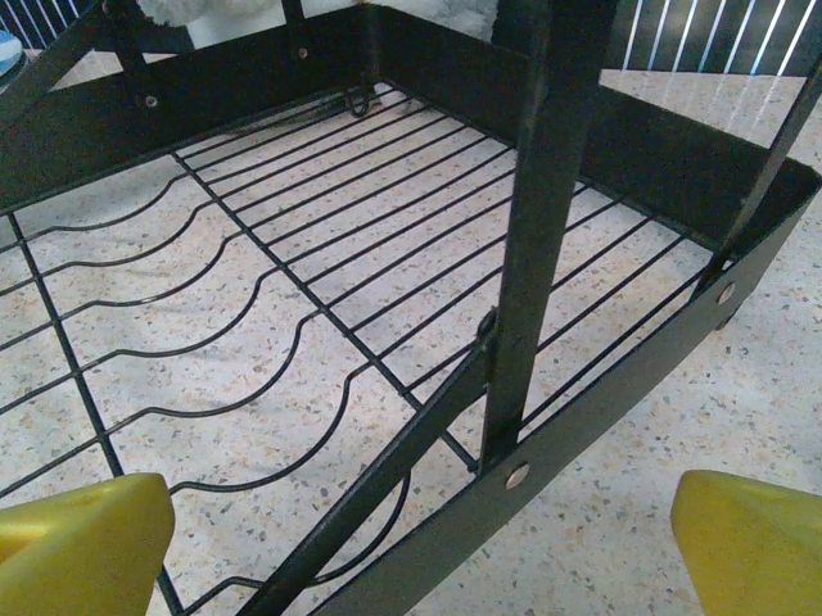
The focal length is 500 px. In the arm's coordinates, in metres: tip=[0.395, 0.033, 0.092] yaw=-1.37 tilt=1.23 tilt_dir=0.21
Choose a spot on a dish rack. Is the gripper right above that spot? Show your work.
Dish rack: pixel (364, 127)
Going straight down, the gripper lands at: (423, 541)
Error right in the image: about -0.038 m
Error up in the image: about 0.300 m
Image right, in the arm's axes = (cos(yaw), sin(yaw)) = (cos(-1.37), sin(-1.37)) = (0.199, -0.980)
Image up, in the arm's axes = (-sin(yaw), cos(yaw)) = (0.980, 0.199)
Move = error right * image right + error up * image up = -0.038 * (0.199, -0.980) + 0.300 * (0.980, 0.199) = (0.286, 0.097) m
New position = tip + move = (0.395, 0.033) + (0.286, 0.097) = (0.681, 0.130) m
Distance to move = sqrt(0.286^2 + 0.097^2) = 0.302 m
Lined up (within 0.02 m)? 0.302 >= 0.02, so no
